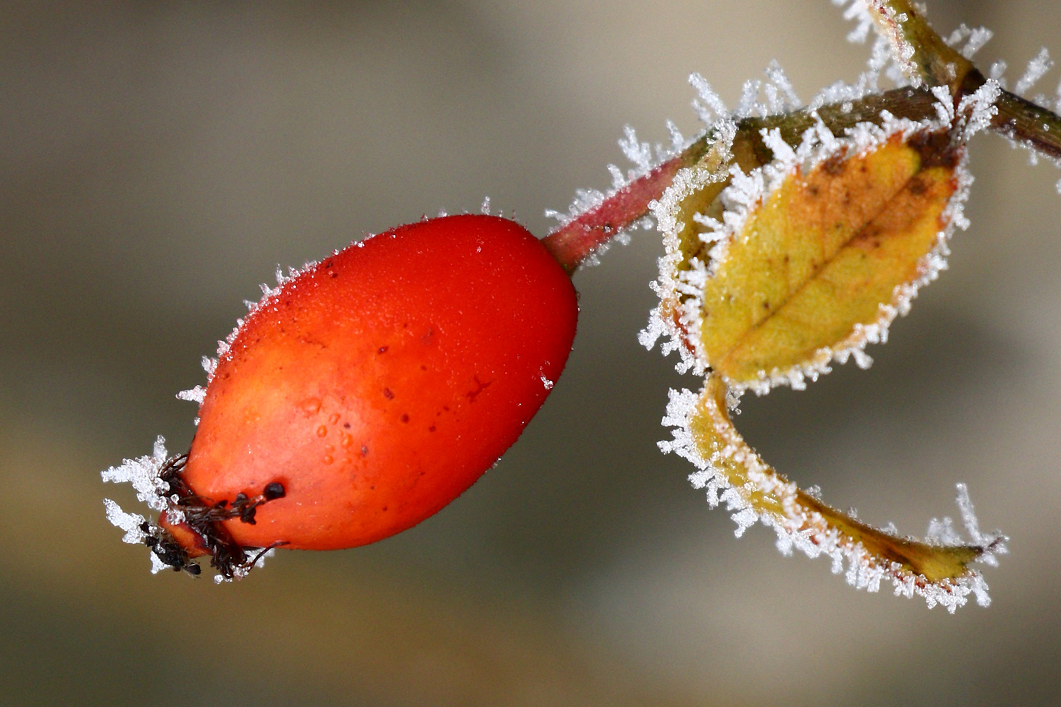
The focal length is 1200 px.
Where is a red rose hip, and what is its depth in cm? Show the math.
Position in the image: (374, 387)
Endpoints: (148, 543), (549, 256)
Apparent size = sqrt((549 - 148)^2 + (543 - 256)^2) = 493 px
Physical size: about 2.0 cm
Distance from the camera = focal length * physical size / apparent size = 1200 * 2.0 / 493 = 4.9 cm
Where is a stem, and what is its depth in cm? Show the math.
Position in the image: (749, 139)
Endpoints: (542, 241), (927, 91)
Apparent size = sqrt((927 - 542)^2 + (241 - 91)^2) = 413 px
Physical size: about 1.8 cm
Distance from the camera = focal length * physical size / apparent size = 1200 * 1.8 / 413 = 5.2 cm
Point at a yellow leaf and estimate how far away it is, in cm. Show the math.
Position in the image: (821, 517)
Endpoints: (672, 419), (965, 600)
Apparent size = sqrt((965 - 672)^2 + (600 - 419)^2) = 344 px
Physical size: about 1.3 cm
Distance from the camera = focal length * physical size / apparent size = 1200 * 1.3 / 344 = 4.5 cm
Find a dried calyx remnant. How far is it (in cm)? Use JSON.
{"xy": [186, 517], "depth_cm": 4.9}
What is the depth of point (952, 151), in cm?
4.6
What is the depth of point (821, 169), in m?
0.045
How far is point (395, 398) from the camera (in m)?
0.047
